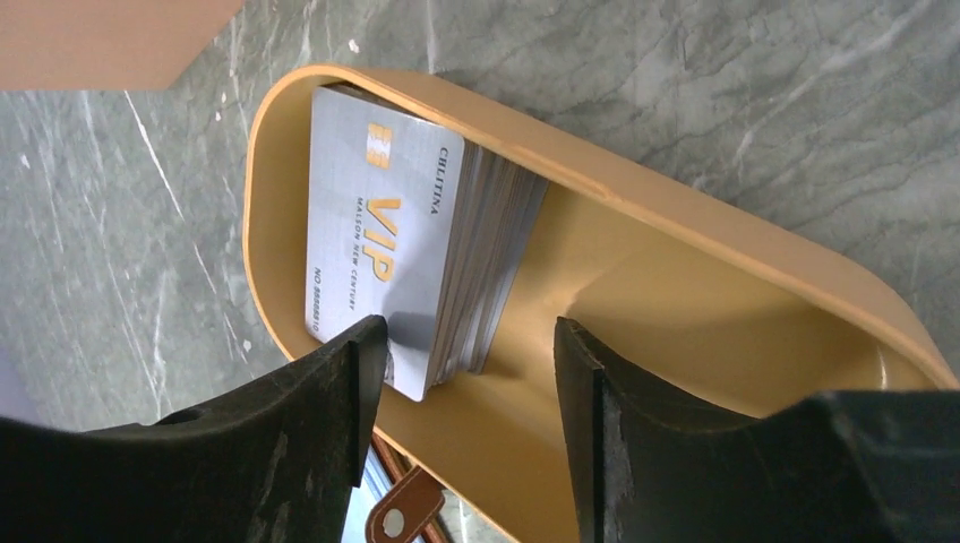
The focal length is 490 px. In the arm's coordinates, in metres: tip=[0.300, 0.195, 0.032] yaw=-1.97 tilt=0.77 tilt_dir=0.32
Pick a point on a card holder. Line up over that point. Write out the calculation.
Card holder: at (748, 313)
Where the gripper would land: (484, 321)
Gap right in the picture: about 0.072 m
Gap up in the picture: about 0.015 m
Picture right, in the arm's axes = (cos(yaw), sin(yaw)) = (cos(-1.97), sin(-1.97)) = (-0.389, -0.921)
Picture up, in the arm's axes = (-sin(yaw), cos(yaw)) = (0.921, -0.389)
Move = gap right * picture right + gap up * picture up = 0.072 * (-0.389, -0.921) + 0.015 * (0.921, -0.389) = (-0.014, -0.072) m
New position = tip + move = (0.300, 0.195) + (-0.014, -0.072) = (0.286, 0.123) m
Length of the move = sqrt((-0.014)^2 + (-0.072)^2) = 0.073 m
Lined up before moving (within 0.02 m)? 0.073 >= 0.02, so no
